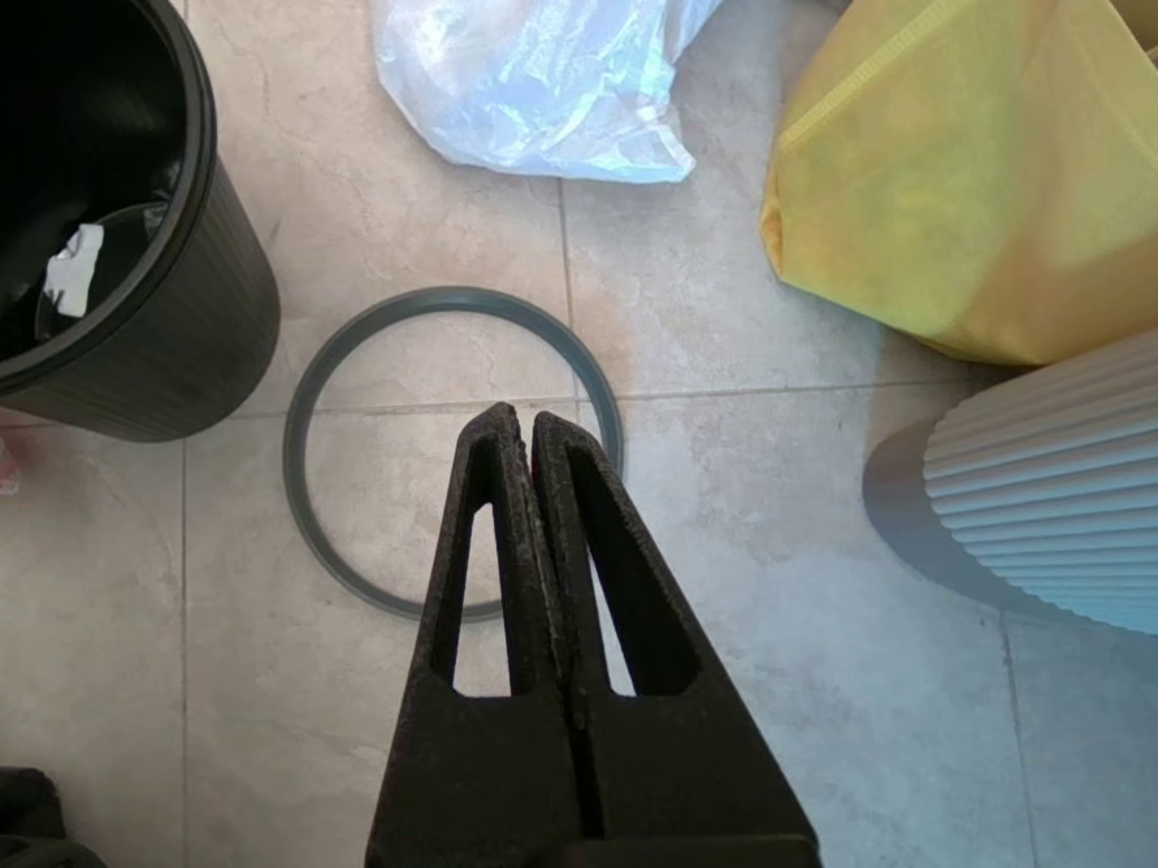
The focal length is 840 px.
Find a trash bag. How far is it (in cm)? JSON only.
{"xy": [525, 79], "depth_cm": 56.9}
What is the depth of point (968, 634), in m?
0.61
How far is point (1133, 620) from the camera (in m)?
0.46
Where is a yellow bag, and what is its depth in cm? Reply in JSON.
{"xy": [1015, 205], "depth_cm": 46.1}
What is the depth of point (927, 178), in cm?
50.5
